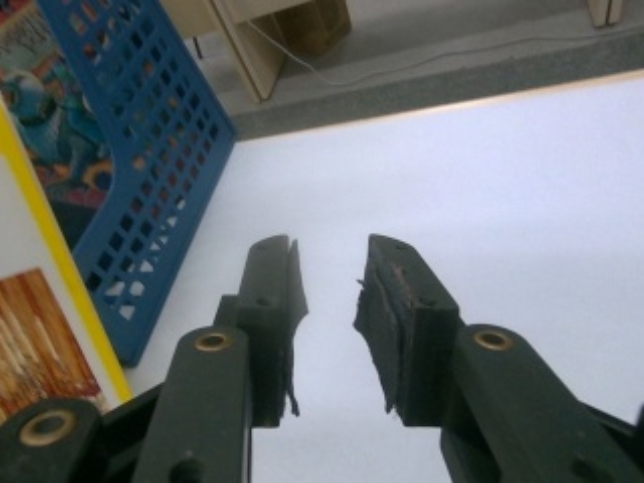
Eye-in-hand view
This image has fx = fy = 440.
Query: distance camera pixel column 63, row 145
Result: 0.324 m
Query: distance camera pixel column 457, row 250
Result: 0.285 m
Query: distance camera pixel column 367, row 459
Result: 0.225 m
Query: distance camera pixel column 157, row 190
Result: 0.342 m
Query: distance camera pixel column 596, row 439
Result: 0.053 m
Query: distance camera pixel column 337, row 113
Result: 1.594 m
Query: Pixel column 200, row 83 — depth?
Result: 0.400 m
